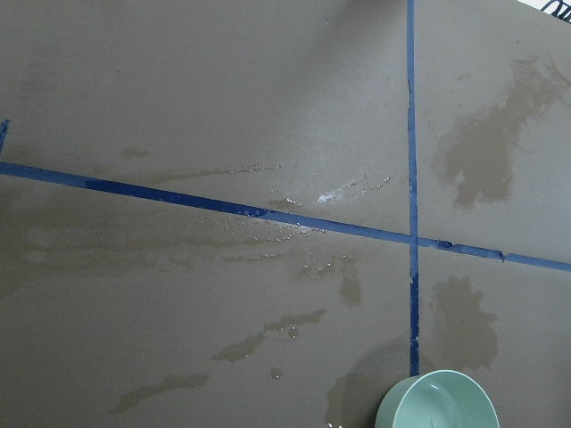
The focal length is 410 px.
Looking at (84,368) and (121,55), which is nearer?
(84,368)

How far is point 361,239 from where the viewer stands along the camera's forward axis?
42.6 centimetres

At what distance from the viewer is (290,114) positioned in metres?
0.429

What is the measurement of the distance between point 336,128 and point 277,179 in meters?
0.094

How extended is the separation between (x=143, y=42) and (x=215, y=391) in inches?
12.65

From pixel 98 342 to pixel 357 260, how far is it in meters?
0.243

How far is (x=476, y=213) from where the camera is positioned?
49.0 centimetres

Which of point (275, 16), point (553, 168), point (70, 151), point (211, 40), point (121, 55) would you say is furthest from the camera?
point (553, 168)

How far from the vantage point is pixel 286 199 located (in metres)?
0.406

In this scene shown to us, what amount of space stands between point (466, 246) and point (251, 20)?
0.343 m

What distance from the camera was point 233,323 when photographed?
360 millimetres

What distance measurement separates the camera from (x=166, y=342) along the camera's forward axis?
0.338 m

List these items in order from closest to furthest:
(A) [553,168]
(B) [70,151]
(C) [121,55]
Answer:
(B) [70,151], (C) [121,55], (A) [553,168]

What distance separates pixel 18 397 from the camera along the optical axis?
0.294 metres

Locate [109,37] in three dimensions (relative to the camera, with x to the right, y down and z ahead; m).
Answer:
(-0.162, -0.164, 0.379)

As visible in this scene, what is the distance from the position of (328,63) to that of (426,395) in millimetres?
361

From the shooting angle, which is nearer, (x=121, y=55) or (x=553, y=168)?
(x=121, y=55)

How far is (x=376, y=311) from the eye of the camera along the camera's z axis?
41.3cm

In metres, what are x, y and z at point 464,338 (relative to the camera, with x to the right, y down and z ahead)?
(0.191, 0.130, 0.443)

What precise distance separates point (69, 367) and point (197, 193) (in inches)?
6.72

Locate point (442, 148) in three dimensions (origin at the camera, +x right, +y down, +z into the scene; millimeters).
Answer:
(186, -81, 494)

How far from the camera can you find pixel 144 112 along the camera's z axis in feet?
1.229

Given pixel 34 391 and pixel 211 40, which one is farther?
pixel 211 40
